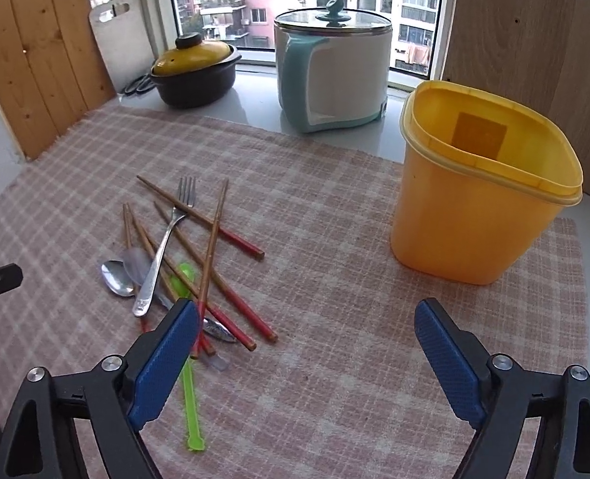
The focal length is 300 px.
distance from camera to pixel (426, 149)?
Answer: 15.9 centimeters
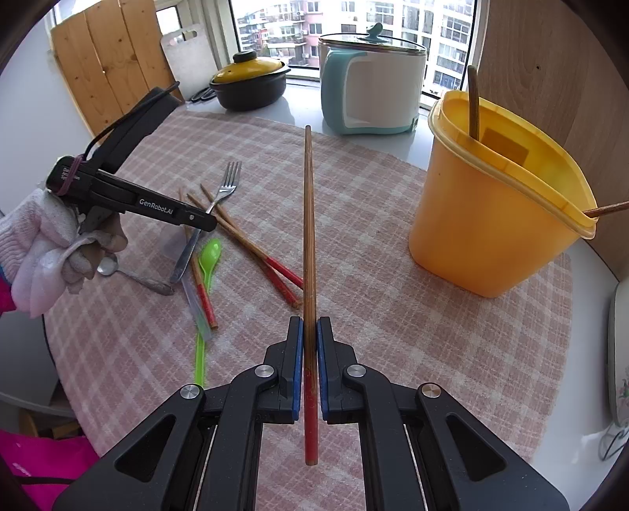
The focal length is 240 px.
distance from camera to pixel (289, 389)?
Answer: 7.2 centimeters
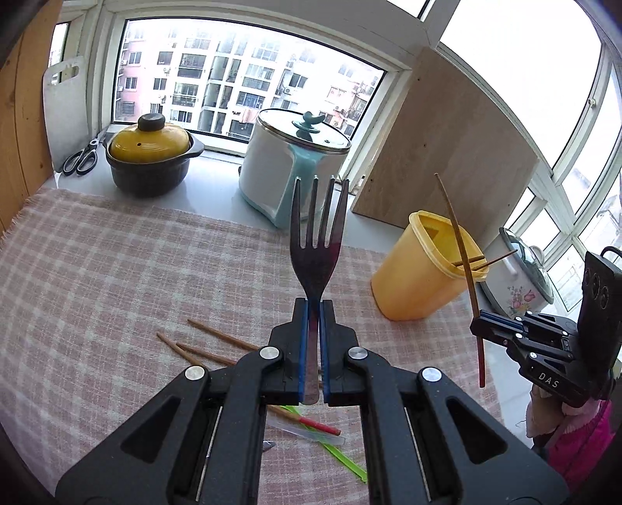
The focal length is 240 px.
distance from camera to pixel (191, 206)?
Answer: 35.5 centimeters
